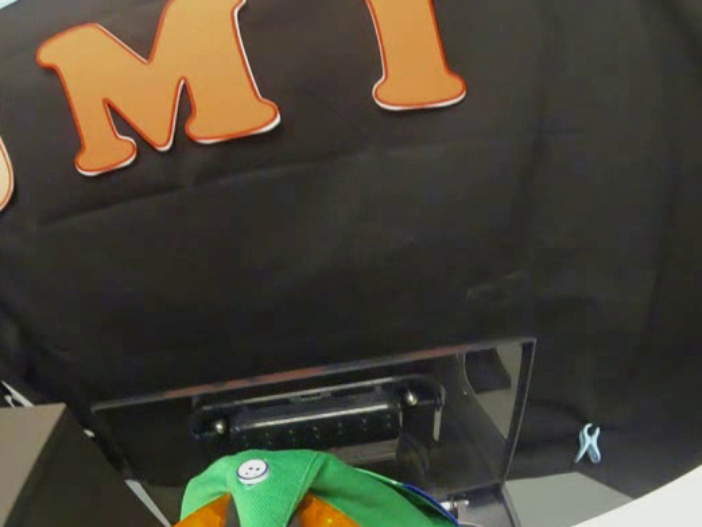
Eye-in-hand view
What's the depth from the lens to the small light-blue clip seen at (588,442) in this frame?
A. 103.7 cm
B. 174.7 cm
A.
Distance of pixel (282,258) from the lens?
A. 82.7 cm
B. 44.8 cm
A.
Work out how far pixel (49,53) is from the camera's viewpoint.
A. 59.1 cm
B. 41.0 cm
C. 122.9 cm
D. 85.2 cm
A.
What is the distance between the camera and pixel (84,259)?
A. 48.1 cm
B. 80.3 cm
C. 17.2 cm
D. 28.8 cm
B.
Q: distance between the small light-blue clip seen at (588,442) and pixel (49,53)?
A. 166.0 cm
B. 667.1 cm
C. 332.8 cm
A.
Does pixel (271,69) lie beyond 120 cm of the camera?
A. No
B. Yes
A.
